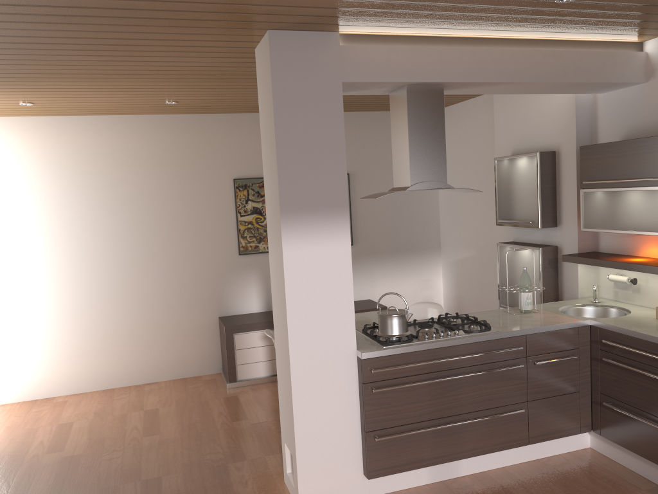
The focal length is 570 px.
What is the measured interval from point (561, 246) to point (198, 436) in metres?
3.22

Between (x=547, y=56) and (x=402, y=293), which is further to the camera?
(x=402, y=293)

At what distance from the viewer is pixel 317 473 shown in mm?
3294

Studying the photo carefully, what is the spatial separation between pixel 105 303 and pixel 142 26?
3.50 m

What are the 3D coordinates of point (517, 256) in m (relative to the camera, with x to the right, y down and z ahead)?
(1.59, 0.08, 4.81)

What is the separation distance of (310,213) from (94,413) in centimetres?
319

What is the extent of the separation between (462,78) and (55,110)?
369cm

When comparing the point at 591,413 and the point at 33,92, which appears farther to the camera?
the point at 33,92

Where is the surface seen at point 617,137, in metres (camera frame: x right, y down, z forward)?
(2.06, -0.78, 4.08)

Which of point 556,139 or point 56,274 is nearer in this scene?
point 556,139

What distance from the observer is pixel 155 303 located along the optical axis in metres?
5.80

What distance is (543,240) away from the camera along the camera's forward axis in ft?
15.4

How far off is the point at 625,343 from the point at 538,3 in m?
2.03

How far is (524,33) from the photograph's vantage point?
341cm

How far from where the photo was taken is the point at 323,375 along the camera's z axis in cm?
326

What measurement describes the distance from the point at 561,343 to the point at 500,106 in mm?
2387

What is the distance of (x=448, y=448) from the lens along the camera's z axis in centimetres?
345

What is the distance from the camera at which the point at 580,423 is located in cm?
374

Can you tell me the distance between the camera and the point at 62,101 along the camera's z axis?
4.72 metres

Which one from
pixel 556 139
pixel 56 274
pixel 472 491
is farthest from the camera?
pixel 56 274

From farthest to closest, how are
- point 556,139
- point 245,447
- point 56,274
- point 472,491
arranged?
point 56,274 > point 556,139 > point 245,447 > point 472,491

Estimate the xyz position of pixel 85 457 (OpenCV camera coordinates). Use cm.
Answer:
(-179, 154, 418)

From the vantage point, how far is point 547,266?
4.54 metres
